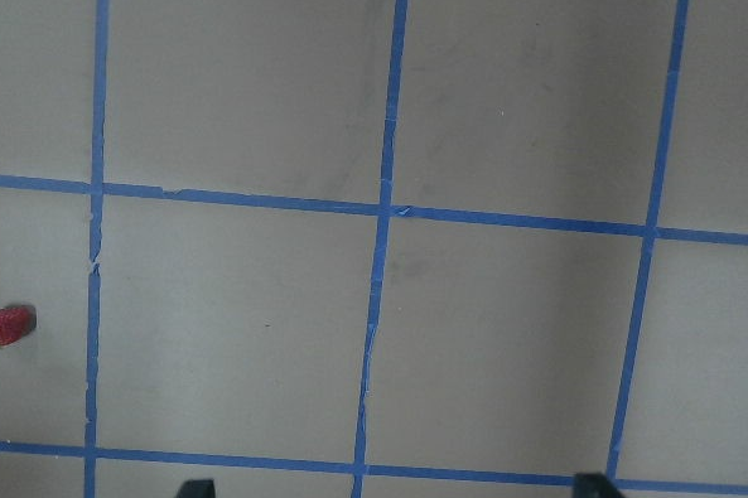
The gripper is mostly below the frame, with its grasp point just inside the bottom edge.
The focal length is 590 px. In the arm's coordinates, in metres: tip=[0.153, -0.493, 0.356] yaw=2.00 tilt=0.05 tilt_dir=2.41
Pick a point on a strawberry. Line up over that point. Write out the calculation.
Strawberry: pixel (4, 327)
Going straight down, the gripper lands at: (347, 310)
Offset right in the picture ≈ -0.284 m
Offset up in the picture ≈ -0.002 m
Picture right, in the arm's axes = (cos(yaw), sin(yaw)) = (cos(2.00), sin(2.00)) = (-0.416, 0.909)
Picture up, in the arm's axes = (-sin(yaw), cos(yaw)) = (-0.909, -0.416)
Move = offset right · picture right + offset up · picture up = -0.284 · (-0.416, 0.909) + (-0.002) · (-0.909, -0.416) = (0.120, -0.257) m
Goal = tip + move = (0.153, -0.493) + (0.120, -0.257) = (0.273, -0.750) m
Distance to move = √(0.120² + (-0.257)²) = 0.284 m
Lined up before the move (within 0.02 m)? 0.284 ≥ 0.02, so no
